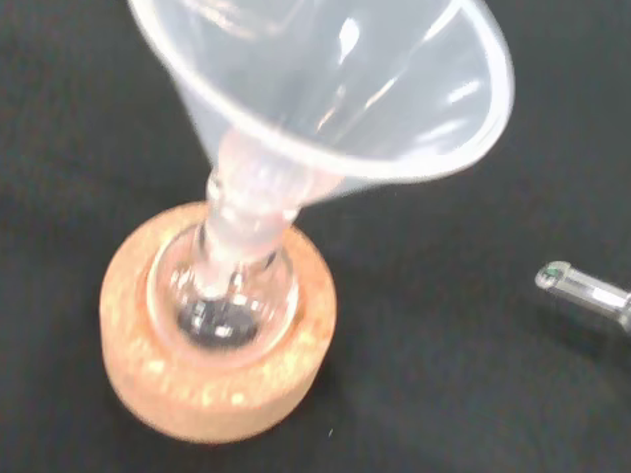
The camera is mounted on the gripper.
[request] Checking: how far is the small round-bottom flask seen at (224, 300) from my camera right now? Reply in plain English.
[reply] The range from the camera to the small round-bottom flask seen at (224, 300) is 25.8 cm.
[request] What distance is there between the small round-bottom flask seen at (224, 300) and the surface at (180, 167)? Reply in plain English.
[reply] A straight line from the small round-bottom flask seen at (224, 300) to the surface at (180, 167) would be 9.6 cm long.
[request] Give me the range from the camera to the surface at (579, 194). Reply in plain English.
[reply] The surface at (579, 194) is at a depth of 37.2 cm.
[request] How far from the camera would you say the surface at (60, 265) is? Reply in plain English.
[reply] The estimated depth of the surface at (60, 265) from the camera is 30.2 cm.
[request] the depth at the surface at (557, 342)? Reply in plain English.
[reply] The camera is separated from the surface at (557, 342) by 32.5 cm.
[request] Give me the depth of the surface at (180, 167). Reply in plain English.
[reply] From the lens, the surface at (180, 167) is about 33.6 cm away.
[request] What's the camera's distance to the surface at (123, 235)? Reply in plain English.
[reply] The surface at (123, 235) lies at roughly 31.4 cm from the camera.
